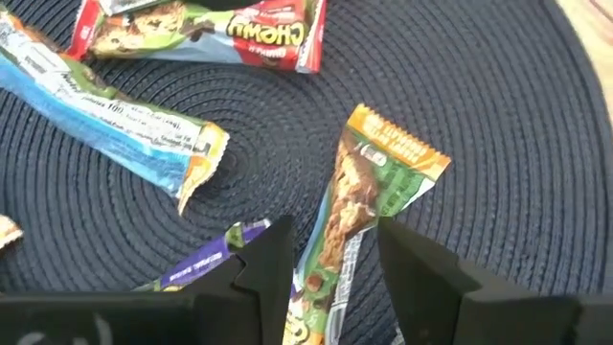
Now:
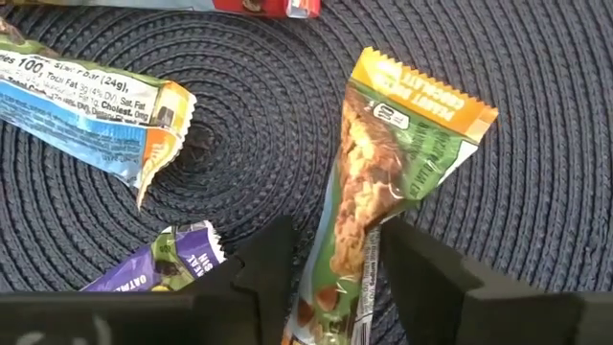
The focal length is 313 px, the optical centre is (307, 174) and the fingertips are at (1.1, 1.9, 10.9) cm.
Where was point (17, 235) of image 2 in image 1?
[85, 232]
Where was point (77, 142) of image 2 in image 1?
[140, 163]
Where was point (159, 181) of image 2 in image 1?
[194, 194]
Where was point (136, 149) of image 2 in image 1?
[181, 169]
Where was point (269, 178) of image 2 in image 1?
[277, 194]
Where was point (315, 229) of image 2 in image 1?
[310, 233]
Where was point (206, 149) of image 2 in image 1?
[230, 171]
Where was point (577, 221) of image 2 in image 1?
[515, 234]
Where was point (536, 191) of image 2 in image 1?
[484, 209]
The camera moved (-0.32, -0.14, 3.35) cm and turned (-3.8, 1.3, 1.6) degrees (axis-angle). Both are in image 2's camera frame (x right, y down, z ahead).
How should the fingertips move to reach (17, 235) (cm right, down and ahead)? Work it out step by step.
Same point in image 1: (85, 232)
Lens distortion: small
Corrected for the turn = (85, 232) rotated by (3.8, -1.3, -1.6) degrees = (78, 218)
Shift in x = 78 − 17 = 61 px
Pixels from centre = 78 − 307 = -229 px
Depth = (focal length × move right − pixels from centre × move ahead) / shift = (313 × (-0.32) − (-229) × 3.35) / 61 = (-100.16 − (-767.15)) / 61 = 666.99 / 61 = 10.9 cm
Right of the camera = (x − centre x) × depth / focal length = (17 − 307) × 10.9 / 313 = -10.1 cm
Down from the camera = (y − centre y) × depth / focal length = (235 − 174) × 10.9 / 313 = 2.1 cm
Offset = (right, down, depth) − fingertips = (-10.1, 2.1, 10.9) − (1.1, 1.9, 10.9) = (-11.2, 0.2, 0.0) cm
Between the fingers? no
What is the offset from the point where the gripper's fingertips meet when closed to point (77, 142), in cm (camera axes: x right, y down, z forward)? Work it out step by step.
Same point in image 1: (140, 163)
Lens distortion: small
Corrected for the turn = (140, 163) rotated by (3.8, -1.3, -1.6) degrees = (130, 147)
Shift in x = 130 − 77 = 53 px
Pixels from centre = 130 − 307 = -177 px
Depth = (focal length × move right − pixels from centre × move ahead) / shift = (313 × (-0.32) − (-177) × 3.35) / 53 = (-100.16 − (-592.95)) / 53 = 492.79 / 53 = 9.3 cm
Right of the camera = (x − centre x) × depth / focal length = (77 − 307) × 9.3 / 313 = -6.8 cm
Down from the camera = (y − centre y) × depth / focal length = (142 − 174) × 9.3 / 313 = -1.0 cm
Offset = (right, down, depth) − fingertips = (-6.8, -1.0, 9.3) − (1.1, 1.9, 10.9) = (-7.9, -2.9, -1.6) cm
Between the fingers? no
